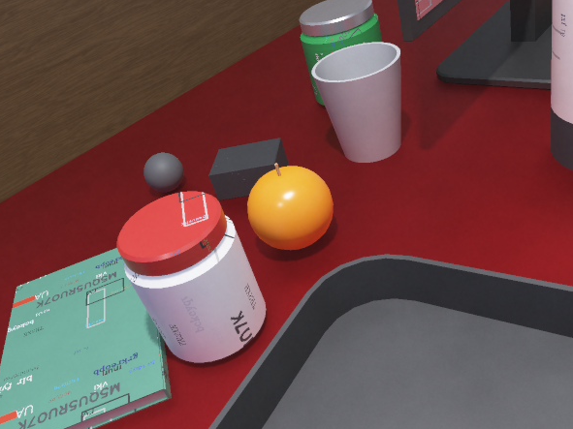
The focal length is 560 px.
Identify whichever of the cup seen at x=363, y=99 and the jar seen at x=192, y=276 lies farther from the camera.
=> The cup.
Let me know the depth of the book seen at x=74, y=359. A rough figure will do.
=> 15 inches.
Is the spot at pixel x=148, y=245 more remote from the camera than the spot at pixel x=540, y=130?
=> No.
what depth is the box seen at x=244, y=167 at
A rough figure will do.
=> 20 inches.
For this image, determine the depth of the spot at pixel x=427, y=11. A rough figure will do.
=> 16 inches.
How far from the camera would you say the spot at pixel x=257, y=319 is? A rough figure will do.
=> 15 inches.
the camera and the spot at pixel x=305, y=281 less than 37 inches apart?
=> Yes.
